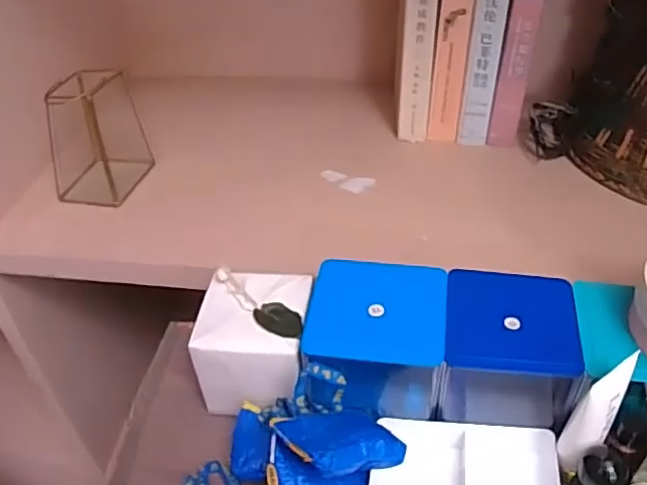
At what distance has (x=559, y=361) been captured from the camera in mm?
488

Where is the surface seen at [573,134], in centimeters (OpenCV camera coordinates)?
(34.5, -16.0, 81.4)

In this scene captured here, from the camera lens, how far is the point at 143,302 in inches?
30.31

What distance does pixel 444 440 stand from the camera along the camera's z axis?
0.535 metres

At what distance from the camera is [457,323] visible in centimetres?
52.3

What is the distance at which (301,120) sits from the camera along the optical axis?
903 millimetres

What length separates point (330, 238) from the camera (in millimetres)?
710

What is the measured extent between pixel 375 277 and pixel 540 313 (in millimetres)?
154

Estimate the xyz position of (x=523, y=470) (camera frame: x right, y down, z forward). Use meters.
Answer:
(0.180, 0.208, 0.518)

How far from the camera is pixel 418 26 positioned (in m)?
0.751

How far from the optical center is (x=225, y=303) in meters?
0.568

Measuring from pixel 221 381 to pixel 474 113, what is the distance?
1.633ft

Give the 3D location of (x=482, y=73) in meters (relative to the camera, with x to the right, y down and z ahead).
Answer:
(0.201, -0.227, 0.779)

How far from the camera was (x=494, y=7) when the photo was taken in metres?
0.714
